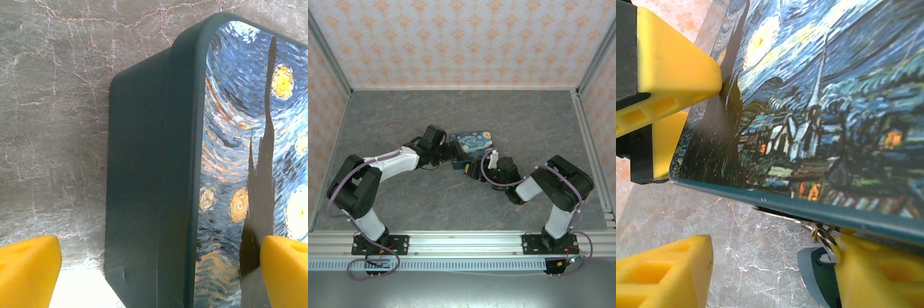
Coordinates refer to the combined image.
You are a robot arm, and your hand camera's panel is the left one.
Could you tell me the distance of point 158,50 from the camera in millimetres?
148

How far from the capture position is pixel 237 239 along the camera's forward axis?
83mm

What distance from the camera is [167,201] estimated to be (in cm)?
8.1

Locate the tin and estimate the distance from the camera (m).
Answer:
(147,161), 0.094 m

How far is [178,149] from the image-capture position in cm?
7.6

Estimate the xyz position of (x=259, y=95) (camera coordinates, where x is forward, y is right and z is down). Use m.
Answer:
(0.084, 0.035, -0.020)

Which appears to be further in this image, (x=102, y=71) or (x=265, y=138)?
(x=102, y=71)

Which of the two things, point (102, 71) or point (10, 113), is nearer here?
point (10, 113)

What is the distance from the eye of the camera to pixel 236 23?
0.076m

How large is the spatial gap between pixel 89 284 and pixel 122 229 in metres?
0.045

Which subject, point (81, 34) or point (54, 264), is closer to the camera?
point (54, 264)

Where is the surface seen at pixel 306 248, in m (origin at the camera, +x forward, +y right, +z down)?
(0.078, 0.048, 0.030)

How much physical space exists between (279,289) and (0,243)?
11.4 centimetres

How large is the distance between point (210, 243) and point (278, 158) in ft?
0.135

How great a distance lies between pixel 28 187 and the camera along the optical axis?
0.117m

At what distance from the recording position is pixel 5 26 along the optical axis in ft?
0.356

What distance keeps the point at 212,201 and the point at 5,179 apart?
9.1 centimetres

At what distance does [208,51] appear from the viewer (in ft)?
0.234
